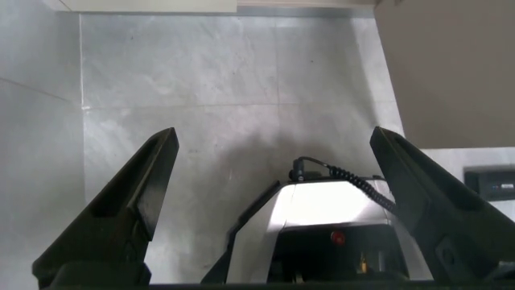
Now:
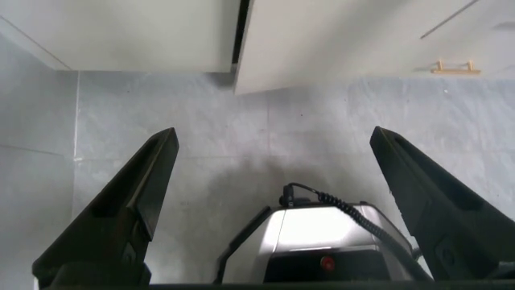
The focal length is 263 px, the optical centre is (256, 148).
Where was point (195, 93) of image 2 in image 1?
[200, 38]
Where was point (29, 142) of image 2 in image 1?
[34, 81]
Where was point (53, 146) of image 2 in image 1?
[59, 90]
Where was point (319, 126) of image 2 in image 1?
[330, 73]
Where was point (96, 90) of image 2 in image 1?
[99, 36]
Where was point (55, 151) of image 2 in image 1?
[62, 96]
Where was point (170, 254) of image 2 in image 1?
[181, 202]
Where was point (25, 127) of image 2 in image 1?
[28, 65]
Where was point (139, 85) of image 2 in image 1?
[143, 31]
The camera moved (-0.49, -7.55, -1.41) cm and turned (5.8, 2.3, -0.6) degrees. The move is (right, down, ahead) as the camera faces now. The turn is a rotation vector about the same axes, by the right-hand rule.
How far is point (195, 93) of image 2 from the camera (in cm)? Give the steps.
Match in image 1: (200, 38)
Lens distortion: small
Corrected for the turn = (200, 38) rotated by (-5.8, -2.3, 0.6) degrees = (192, 67)
Disparity in y = 67 − 93 = -26 px
Pixels from centre = 67 − 148 = -81 px
Depth = (focal length × move down − pixels from centre × move ahead) ÷ disparity = (263 × (-7.55) − (-81) × (-1.41)) ÷ (-26) = (-1985.65 − 114.21) ÷ (-26) = -2099.86 ÷ (-26) = 80.8 cm
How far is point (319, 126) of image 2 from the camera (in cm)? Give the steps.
Match in image 1: (330, 73)
Lens distortion: small
Corrected for the turn = (330, 73) rotated by (-5.8, -2.3, 0.6) degrees = (318, 102)
Disparity in y = 102 − 126 = -24 px
Pixels from centre = 102 − 148 = -46 px
Depth = (focal length × move down − pixels from centre × move ahead) ÷ disparity = (263 × (-7.55) − (-46) × (-1.41)) ÷ (-24) = (-1985.65 − 64.86) ÷ (-24) = -2050.51 ÷ (-24) = 85.4 cm
